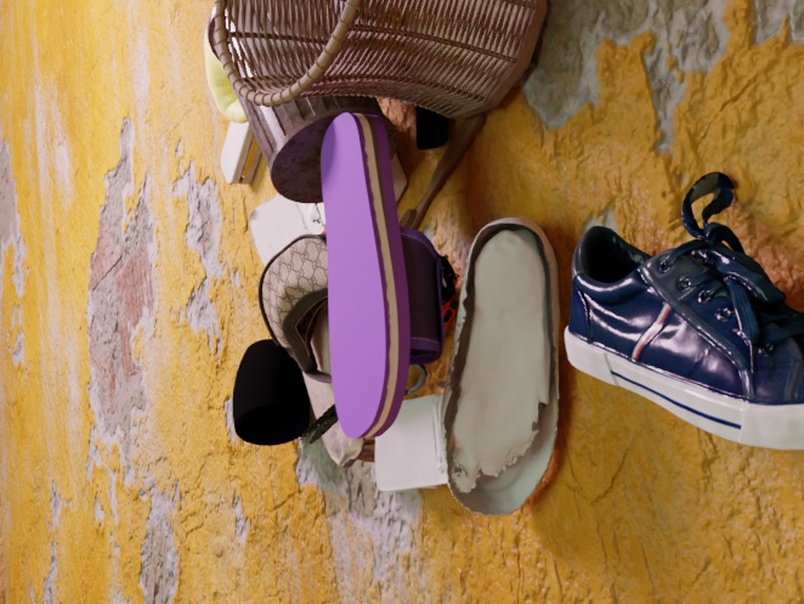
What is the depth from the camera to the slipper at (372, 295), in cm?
92.8
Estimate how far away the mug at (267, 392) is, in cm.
126.8
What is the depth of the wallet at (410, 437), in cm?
102.2
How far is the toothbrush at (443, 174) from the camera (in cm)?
103.2
